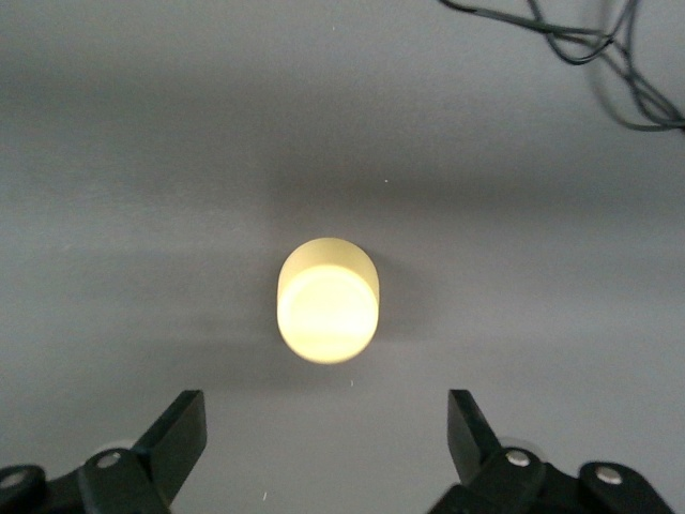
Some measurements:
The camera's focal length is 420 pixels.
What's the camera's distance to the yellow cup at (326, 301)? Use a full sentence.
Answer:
The yellow cup at (326, 301) sits 22.8 cm from the camera.
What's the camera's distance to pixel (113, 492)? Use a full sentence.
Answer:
Pixel (113, 492) sits 8.9 cm from the camera.
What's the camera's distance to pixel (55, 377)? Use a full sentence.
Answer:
Pixel (55, 377) sits 31.5 cm from the camera.
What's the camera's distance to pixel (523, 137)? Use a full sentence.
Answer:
Pixel (523, 137) sits 30.7 cm from the camera.
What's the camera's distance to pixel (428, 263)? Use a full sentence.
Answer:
Pixel (428, 263) sits 31.6 cm from the camera.
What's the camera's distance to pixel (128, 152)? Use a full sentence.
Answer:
Pixel (128, 152) sits 29.7 cm from the camera.
